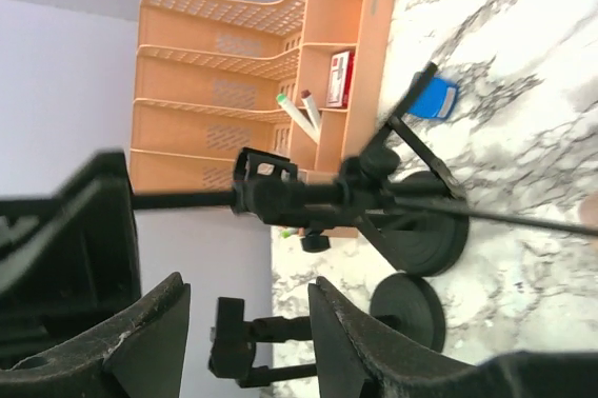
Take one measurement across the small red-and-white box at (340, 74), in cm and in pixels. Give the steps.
Physical size ≈ 7.0 cm
Edge pixels: (336, 107), (343, 52)
Size in pixels = √((343 - 336)² + (107 - 52)²) = 55 px
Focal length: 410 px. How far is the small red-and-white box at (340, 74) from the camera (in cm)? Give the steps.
Distance from the camera = focal length · physical size / size in pixels = 410 · 7.0 / 55 = 52.2 cm
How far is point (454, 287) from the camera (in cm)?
40.7
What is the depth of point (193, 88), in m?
0.74
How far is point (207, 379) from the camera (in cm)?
80.3
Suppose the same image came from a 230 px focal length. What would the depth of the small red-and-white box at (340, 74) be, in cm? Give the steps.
Distance from the camera = focal length · physical size / size in pixels = 230 · 7.0 / 55 = 29.3 cm
